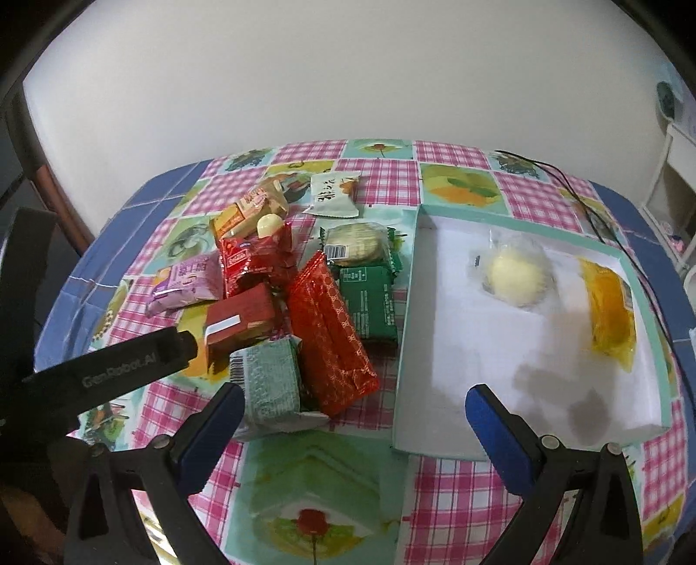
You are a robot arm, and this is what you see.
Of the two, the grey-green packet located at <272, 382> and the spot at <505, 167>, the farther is the spot at <505, 167>.
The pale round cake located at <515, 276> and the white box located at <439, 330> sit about 8 cm from each other.
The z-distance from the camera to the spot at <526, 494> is 5 cm.
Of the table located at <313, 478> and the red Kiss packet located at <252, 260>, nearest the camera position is the table.
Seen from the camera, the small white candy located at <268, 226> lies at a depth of 26 cm.
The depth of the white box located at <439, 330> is 21 cm.
